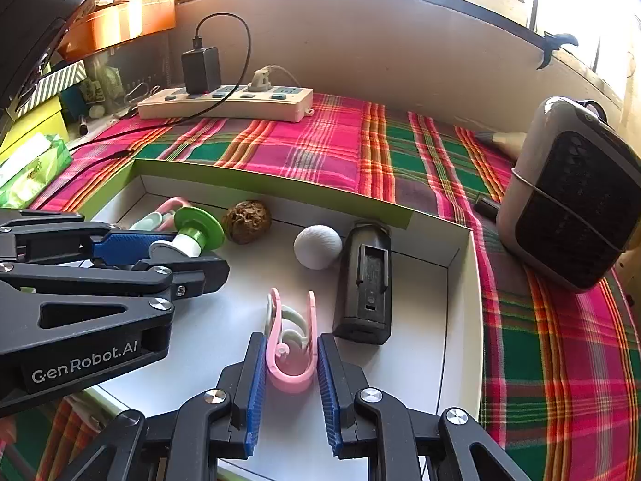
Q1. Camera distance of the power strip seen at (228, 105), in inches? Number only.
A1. 11.9

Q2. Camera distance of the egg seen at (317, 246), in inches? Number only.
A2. 5.7

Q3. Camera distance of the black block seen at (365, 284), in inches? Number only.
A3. 5.1

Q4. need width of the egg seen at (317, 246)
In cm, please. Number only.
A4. 2.6

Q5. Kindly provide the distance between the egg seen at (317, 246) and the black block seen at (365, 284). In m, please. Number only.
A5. 0.033

